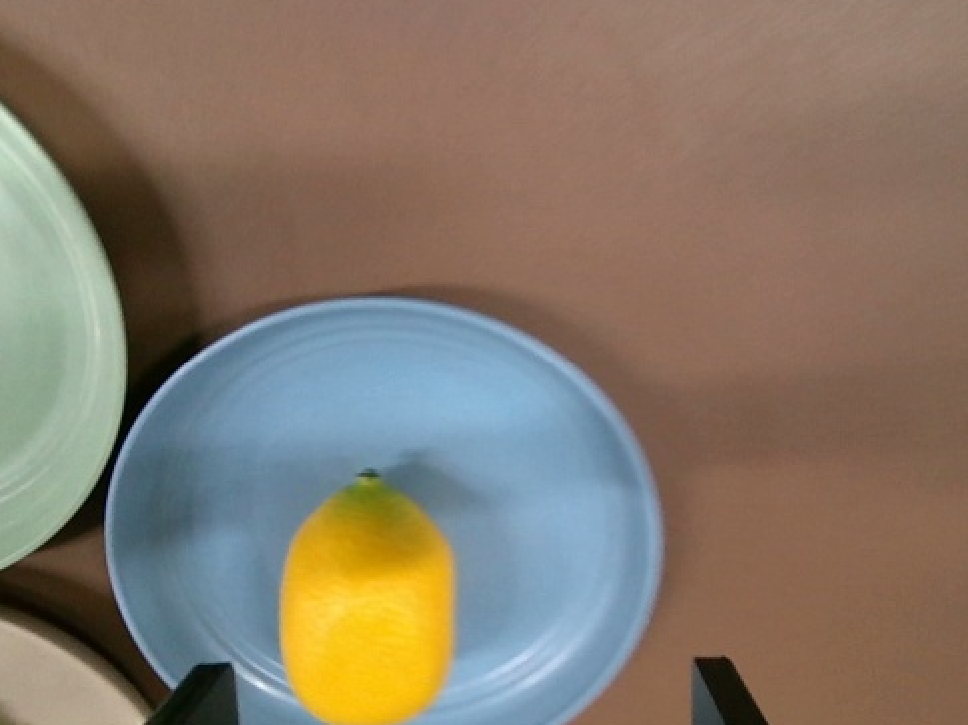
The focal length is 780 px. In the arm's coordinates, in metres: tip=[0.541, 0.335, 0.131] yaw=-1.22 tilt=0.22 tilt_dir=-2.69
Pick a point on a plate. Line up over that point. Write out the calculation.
Plate: pixel (436, 396)
Where the gripper would land: (475, 443)
Gap right in the picture: about -0.014 m
Gap up in the picture: about 0.019 m
Picture right, in the arm's axes = (cos(yaw), sin(yaw)) = (cos(-1.22), sin(-1.22)) = (0.344, -0.939)
Picture up, in the arm's axes = (-sin(yaw), cos(yaw)) = (0.939, 0.344)
Move = gap right * picture right + gap up * picture up = -0.014 * (0.344, -0.939) + 0.019 * (0.939, 0.344) = (0.013, 0.020) m
New position = tip + move = (0.541, 0.335) + (0.013, 0.020) = (0.554, 0.355) m
Distance to move = sqrt(0.013^2 + 0.020^2) = 0.024 m
Lined up to begin with (within 0.02 m)? 0.024 >= 0.02, so no
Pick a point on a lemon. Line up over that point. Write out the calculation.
Lemon: pixel (368, 576)
Where the gripper would land: (475, 443)
Gap right in the picture: about -0.034 m
Gap up in the picture: about -0.024 m
Picture right, in the arm's axes = (cos(yaw), sin(yaw)) = (cos(-1.22), sin(-1.22)) = (0.344, -0.939)
Picture up, in the arm's axes = (-sin(yaw), cos(yaw)) = (0.939, 0.344)
Move = gap right * picture right + gap up * picture up = -0.034 * (0.344, -0.939) + (-0.024) * (0.939, 0.344) = (-0.034, 0.024) m
New position = tip + move = (0.541, 0.335) + (-0.034, 0.024) = (0.507, 0.359) m
Distance to move = sqrt((-0.034)^2 + 0.024^2) = 0.042 m
Lined up to begin with (within 0.02 m)? 0.042 >= 0.02, so no
